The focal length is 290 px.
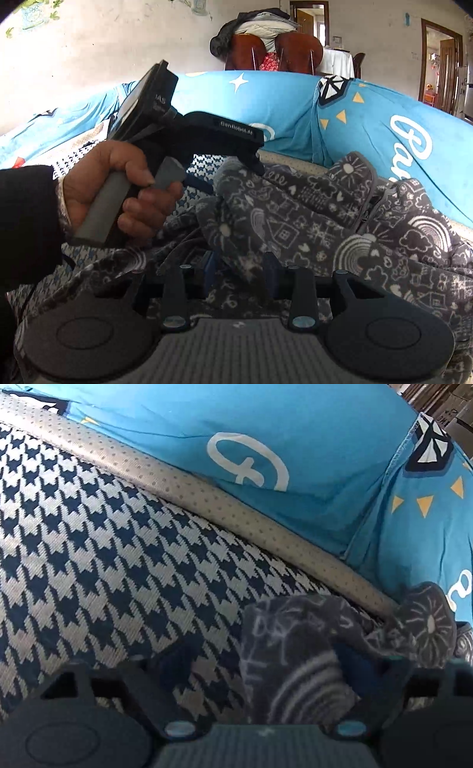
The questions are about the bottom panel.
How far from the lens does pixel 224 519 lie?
23.4cm

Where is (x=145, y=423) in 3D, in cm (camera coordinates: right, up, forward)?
(-8.4, 13.4, 22.2)

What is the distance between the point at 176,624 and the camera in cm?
17.1

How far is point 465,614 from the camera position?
0.930 feet

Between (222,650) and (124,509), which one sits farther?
(124,509)

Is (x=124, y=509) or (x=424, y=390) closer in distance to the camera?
(x=124, y=509)

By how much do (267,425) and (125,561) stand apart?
155 millimetres

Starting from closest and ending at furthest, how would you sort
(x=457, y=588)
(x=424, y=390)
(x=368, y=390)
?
(x=368, y=390) < (x=457, y=588) < (x=424, y=390)

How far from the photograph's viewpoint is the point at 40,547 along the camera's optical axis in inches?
6.08

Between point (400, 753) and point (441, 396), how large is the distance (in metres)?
4.519

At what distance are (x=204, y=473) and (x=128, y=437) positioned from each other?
3.22 inches

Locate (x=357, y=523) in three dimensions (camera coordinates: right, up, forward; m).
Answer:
(0.110, 0.048, 0.244)

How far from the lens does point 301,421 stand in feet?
0.688

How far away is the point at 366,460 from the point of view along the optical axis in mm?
216

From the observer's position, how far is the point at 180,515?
0.739 ft

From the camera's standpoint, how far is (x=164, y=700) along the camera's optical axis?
0.072 metres

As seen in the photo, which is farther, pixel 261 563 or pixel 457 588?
pixel 457 588

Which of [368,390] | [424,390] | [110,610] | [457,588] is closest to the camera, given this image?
[110,610]

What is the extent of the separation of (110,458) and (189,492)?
7.7 cm

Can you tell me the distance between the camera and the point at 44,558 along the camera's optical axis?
5.99 inches

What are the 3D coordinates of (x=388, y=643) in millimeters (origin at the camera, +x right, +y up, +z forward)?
(118, -54, 201)

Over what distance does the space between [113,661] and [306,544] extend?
185 mm
